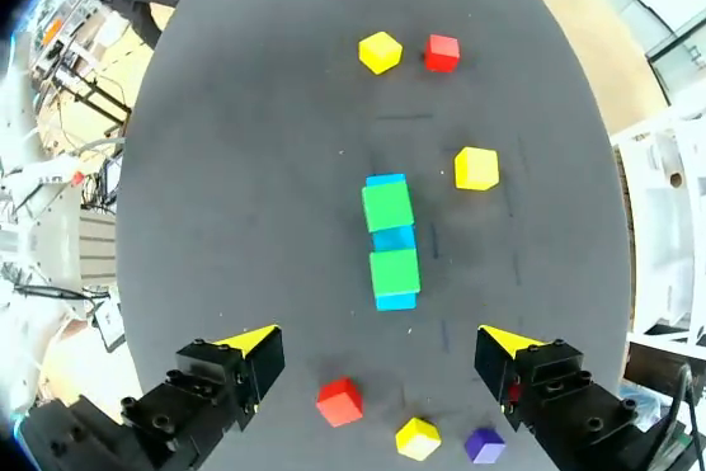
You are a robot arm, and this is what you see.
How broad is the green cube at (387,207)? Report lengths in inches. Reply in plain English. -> A gripper closing on the green cube at (387,207) needs an opening of about 1.2in.
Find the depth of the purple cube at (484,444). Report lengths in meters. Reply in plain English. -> Seen from the camera, the purple cube at (484,444) lies at a depth of 0.202m.
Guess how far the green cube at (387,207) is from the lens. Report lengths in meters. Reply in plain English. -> From the lens, the green cube at (387,207) is about 0.177m away.
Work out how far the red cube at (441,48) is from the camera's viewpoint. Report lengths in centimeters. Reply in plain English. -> The depth of the red cube at (441,48) is 22.4cm.
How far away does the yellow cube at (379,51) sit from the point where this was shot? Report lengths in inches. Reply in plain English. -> The distance from the camera to the yellow cube at (379,51) is 8.5in.
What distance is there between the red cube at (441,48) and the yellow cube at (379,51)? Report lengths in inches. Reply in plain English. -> From the red cube at (441,48) to the yellow cube at (379,51) it is 2.6in.
